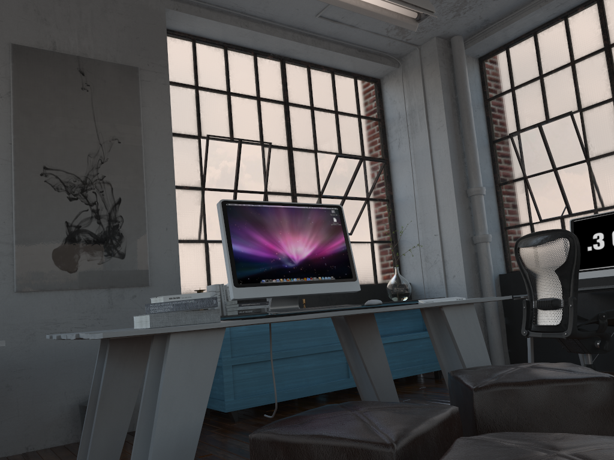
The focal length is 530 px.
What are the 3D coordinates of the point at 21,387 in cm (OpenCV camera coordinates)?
(-175, 88, 326)

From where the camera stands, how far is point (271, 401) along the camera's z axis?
12.2ft

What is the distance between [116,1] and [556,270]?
363 centimetres

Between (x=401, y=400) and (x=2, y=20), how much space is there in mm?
3775

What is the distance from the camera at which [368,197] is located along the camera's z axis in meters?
5.52

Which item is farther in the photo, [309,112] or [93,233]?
[309,112]

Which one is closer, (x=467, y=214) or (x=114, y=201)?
(x=114, y=201)

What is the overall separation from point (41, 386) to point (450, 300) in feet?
8.33

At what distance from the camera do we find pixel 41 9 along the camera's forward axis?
3.66 meters

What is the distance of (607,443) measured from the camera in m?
1.05

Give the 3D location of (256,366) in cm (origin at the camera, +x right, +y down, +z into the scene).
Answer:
(-35, 85, 371)

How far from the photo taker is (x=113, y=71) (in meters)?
3.87

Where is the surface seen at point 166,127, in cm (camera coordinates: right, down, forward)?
(-107, -90, 406)

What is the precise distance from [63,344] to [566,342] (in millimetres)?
3230

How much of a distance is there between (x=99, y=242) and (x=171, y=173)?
0.76 metres

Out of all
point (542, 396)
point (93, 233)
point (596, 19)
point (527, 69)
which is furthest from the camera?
point (527, 69)

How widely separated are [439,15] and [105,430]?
4362 mm

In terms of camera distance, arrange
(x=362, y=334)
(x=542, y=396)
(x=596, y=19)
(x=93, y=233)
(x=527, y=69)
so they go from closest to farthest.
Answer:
1. (x=542, y=396)
2. (x=362, y=334)
3. (x=93, y=233)
4. (x=596, y=19)
5. (x=527, y=69)

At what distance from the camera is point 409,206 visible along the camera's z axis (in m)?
5.51

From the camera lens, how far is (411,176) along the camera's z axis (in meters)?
5.49

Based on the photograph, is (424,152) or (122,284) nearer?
(122,284)

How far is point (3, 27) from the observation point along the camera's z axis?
11.5 ft

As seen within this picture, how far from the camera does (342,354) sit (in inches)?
163
